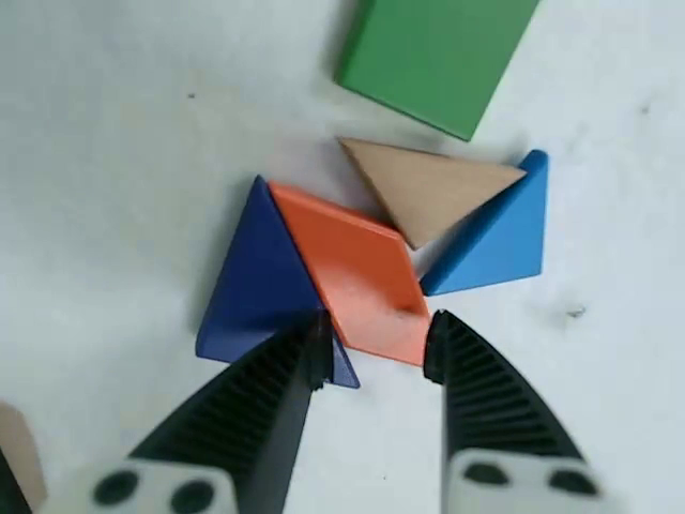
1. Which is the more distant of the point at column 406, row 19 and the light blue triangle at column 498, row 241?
The light blue triangle at column 498, row 241.
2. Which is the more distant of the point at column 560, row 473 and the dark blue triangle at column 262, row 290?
The dark blue triangle at column 262, row 290.
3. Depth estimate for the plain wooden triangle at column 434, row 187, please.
11.9 cm.
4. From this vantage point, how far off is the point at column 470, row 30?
11.0 cm.
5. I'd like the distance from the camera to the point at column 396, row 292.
13.0 cm.
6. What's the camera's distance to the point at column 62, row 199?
11.1 cm.
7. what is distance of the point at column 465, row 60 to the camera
11.2 cm.
